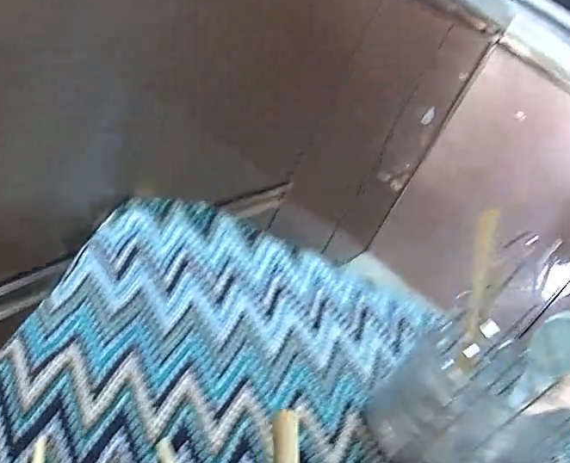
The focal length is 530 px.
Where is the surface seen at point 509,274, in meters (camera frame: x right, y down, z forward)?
(0.529, 0.082, 1.170)

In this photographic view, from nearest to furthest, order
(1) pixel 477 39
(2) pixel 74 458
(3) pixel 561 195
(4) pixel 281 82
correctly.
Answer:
1. (2) pixel 74 458
2. (4) pixel 281 82
3. (1) pixel 477 39
4. (3) pixel 561 195

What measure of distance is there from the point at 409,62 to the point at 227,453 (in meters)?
0.68

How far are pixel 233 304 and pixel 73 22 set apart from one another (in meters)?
0.25

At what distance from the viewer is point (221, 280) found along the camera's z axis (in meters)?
0.43

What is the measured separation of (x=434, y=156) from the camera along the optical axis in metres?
1.21

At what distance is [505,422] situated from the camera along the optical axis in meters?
0.31

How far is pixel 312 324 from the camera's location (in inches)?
17.20

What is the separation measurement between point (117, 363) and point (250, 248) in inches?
7.57

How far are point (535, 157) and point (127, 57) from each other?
976 mm

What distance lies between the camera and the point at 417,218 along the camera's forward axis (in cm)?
127.8

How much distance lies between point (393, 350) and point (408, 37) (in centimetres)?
48.5

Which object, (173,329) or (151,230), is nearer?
(173,329)

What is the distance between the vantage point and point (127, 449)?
273 millimetres

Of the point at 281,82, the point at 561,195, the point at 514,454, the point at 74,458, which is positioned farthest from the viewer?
the point at 561,195

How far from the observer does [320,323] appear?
444mm

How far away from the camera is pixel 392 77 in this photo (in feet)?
2.55

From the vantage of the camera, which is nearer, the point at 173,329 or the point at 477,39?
the point at 173,329

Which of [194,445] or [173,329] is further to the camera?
[173,329]

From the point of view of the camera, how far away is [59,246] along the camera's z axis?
0.43 metres

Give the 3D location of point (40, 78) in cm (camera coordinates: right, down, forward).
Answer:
(-15.6, -10.7, 31.1)

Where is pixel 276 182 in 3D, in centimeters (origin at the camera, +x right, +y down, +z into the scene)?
(-1.1, -6.6, 71.0)

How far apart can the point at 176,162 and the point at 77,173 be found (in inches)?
4.72
